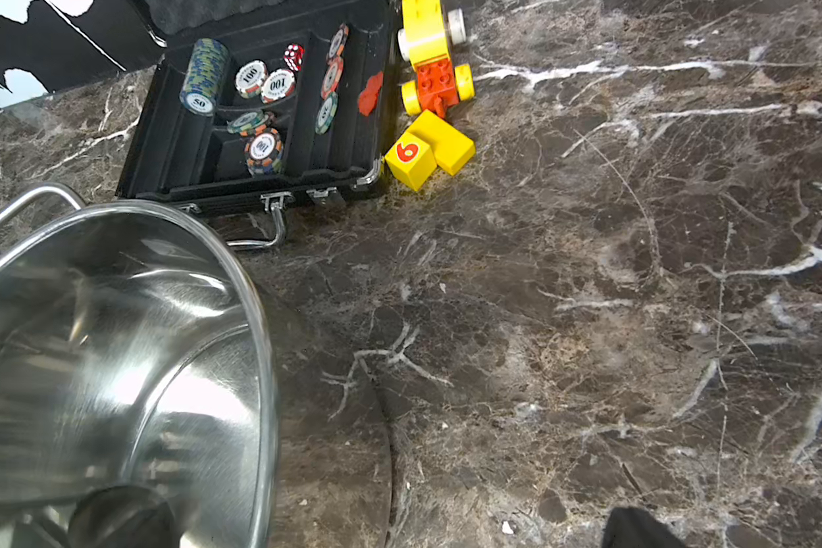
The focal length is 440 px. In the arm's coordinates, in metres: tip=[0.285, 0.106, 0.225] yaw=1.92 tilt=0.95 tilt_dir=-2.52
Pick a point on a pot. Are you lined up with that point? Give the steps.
Pot: at (111, 362)
Going straight down, the gripper lands at: (503, 505)
Gap right in the picture ≈ -0.270 m
Gap up in the picture ≈ 0.086 m
Picture right, in the arm's axes = (cos(yaw), sin(yaw)) = (cos(1.92), sin(1.92)) = (-0.342, 0.940)
Picture up, in the arm's axes = (-sin(yaw), cos(yaw)) = (-0.940, -0.342)
Move = gap right * picture right + gap up * picture up = -0.270 * (-0.342, 0.940) + 0.086 * (-0.940, -0.342) = (0.012, -0.283) m
New position = tip + move = (0.285, 0.106) + (0.012, -0.283) = (0.297, -0.177) m
Length of the move = sqrt(0.012^2 + (-0.283)^2) = 0.283 m
Lined up (within 0.02 m)? 0.283 >= 0.02, so no
